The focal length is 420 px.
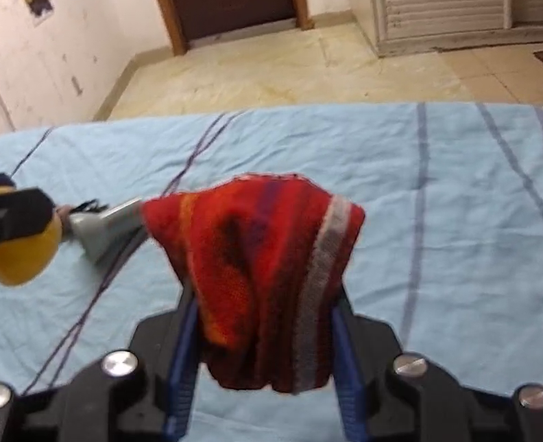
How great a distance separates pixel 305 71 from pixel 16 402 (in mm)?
2082

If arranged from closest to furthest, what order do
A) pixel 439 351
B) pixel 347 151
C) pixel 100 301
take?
pixel 439 351, pixel 100 301, pixel 347 151

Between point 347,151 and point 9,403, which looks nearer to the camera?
point 9,403

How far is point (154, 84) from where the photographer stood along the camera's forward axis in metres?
2.248

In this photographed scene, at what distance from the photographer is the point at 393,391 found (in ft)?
0.252

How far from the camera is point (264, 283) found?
10.0cm

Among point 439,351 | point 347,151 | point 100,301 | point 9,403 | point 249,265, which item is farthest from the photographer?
point 347,151

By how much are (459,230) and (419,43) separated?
1992 mm

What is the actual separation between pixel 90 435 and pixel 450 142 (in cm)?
26.2

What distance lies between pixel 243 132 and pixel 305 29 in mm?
2363

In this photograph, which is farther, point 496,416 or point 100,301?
point 100,301

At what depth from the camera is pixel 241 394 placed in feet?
0.567

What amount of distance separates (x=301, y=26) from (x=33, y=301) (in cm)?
251.4

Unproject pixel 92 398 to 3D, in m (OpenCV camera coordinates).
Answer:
(-0.033, 0.034, 0.069)

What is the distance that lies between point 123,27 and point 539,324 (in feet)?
9.007

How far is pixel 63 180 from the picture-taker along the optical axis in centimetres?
32.5

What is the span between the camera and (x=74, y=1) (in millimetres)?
1794

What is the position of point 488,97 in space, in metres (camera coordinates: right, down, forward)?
(0.910, -0.496, 1.544)

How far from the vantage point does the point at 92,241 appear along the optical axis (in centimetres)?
24.3

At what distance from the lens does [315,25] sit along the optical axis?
94.63 inches

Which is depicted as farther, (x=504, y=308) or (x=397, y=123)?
(x=397, y=123)

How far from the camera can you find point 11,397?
0.067 m

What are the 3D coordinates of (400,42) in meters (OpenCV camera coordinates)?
(0.644, -0.866, 1.885)
